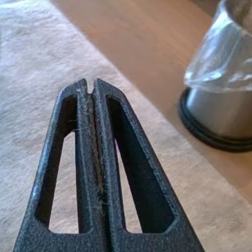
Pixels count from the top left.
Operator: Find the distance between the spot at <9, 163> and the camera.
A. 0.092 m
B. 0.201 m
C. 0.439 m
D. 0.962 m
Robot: D
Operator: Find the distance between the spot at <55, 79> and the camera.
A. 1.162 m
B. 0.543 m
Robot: A
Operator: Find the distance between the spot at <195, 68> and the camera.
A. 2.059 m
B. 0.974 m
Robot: B
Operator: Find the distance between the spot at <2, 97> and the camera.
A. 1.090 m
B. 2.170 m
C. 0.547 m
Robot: A
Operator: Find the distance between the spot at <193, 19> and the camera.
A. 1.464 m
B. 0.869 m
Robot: A
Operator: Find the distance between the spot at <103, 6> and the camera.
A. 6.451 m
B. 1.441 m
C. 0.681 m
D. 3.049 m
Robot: B
